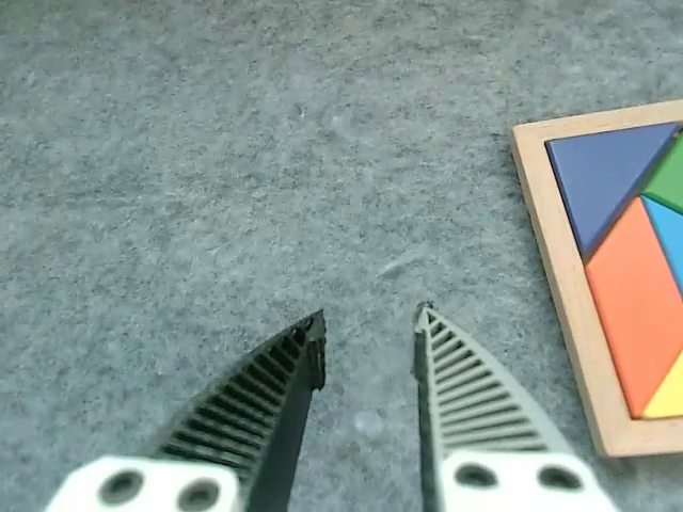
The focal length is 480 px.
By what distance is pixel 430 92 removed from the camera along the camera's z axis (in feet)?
0.694

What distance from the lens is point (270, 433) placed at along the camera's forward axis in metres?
0.088

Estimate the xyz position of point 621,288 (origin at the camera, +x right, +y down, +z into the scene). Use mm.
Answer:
(91, 10, 156)

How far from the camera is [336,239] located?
0.188m

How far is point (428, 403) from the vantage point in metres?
0.092

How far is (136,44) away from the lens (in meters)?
0.256

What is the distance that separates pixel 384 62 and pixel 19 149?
0.595 feet

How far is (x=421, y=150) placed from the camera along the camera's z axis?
200mm

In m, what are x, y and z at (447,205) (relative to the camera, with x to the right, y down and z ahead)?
(0.042, -0.020, 0.187)

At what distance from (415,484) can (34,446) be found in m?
0.136

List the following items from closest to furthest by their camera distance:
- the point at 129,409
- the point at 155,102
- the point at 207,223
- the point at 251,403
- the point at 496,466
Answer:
the point at 496,466 < the point at 251,403 < the point at 129,409 < the point at 207,223 < the point at 155,102

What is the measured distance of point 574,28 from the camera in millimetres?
214

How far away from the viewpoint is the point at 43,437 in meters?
0.175

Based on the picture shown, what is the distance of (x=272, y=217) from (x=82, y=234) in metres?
0.085

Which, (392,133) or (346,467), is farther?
(392,133)

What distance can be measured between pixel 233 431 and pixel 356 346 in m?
0.086

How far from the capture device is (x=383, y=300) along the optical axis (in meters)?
0.176

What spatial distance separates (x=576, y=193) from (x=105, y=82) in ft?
0.744

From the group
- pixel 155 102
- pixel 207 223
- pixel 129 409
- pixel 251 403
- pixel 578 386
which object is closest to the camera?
pixel 251 403

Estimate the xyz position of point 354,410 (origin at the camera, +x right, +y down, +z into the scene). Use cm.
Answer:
(0.5, 5.1, 16.2)

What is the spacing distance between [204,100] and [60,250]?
93 mm

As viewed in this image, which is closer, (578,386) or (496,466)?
(496,466)

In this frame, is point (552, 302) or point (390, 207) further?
point (390, 207)
